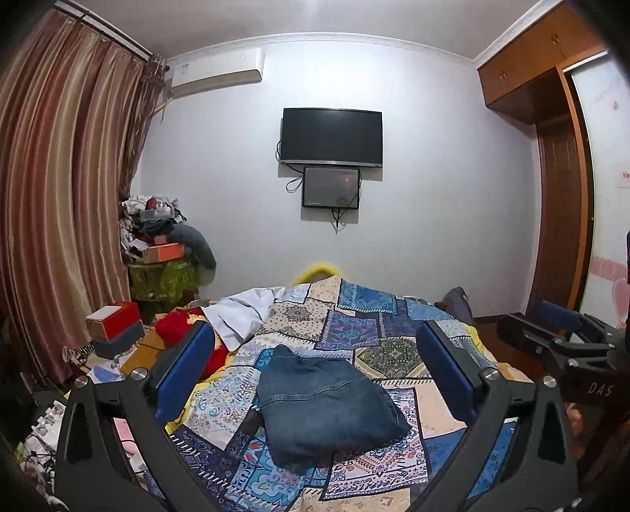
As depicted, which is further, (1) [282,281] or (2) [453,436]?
(1) [282,281]

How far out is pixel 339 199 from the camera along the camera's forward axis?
5.521 ft

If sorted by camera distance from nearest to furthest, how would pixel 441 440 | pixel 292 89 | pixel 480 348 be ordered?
pixel 441 440, pixel 480 348, pixel 292 89

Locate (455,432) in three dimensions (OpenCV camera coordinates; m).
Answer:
(0.273, 0.348, 0.316)

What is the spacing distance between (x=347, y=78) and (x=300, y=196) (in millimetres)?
1072

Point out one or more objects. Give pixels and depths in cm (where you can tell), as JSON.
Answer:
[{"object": "white garment", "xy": [243, 311], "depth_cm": 88.9}, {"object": "TV", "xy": [330, 136], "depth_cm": 161.9}, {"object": "wooden wardrobe", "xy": [558, 165]}, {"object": "dark blue denim garment", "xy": [327, 406], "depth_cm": 40.6}, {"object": "patchwork bedspread", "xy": [378, 327], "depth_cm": 82.2}]

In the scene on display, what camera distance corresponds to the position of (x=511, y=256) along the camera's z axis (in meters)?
1.75

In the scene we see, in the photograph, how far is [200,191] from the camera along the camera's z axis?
5.809ft

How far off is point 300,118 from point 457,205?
55.77 inches

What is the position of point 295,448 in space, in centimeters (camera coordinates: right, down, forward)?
(-3.6, 34.1, 32.2)

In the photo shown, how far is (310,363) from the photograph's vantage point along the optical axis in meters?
0.55

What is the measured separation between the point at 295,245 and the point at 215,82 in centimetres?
157.9

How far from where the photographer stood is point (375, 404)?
38.8cm

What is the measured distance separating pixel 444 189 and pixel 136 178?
2.70m

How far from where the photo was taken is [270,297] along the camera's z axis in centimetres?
103.7

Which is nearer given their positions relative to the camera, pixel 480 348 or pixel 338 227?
pixel 480 348

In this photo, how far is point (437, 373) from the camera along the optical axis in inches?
3.25

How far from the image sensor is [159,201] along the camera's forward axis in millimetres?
1516
